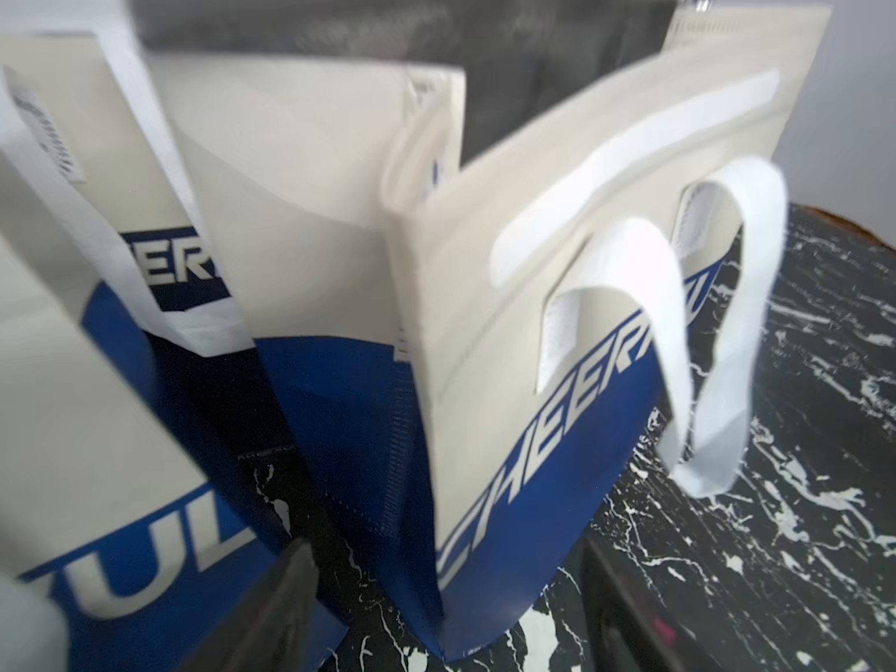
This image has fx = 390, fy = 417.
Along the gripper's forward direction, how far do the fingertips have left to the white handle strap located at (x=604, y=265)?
Around 2.4 cm to go.

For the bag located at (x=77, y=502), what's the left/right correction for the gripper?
My estimate is 8.3 cm left.

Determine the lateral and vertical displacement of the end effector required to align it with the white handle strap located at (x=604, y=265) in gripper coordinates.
Shift 3.5 cm right and 6.2 cm up.

